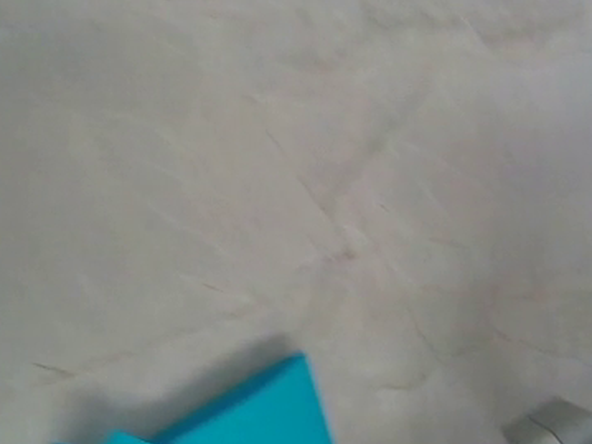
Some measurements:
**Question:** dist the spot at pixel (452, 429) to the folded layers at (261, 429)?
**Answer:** 8.7 centimeters

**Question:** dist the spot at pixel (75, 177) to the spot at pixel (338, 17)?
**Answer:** 10.7 centimeters

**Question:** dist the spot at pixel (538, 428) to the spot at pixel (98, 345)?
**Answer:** 13.6 centimeters

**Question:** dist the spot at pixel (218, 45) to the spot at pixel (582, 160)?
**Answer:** 20.1 centimeters

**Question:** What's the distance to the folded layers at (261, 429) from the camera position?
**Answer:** 18.0 centimeters

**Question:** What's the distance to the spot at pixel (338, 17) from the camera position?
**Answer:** 21.6 centimeters

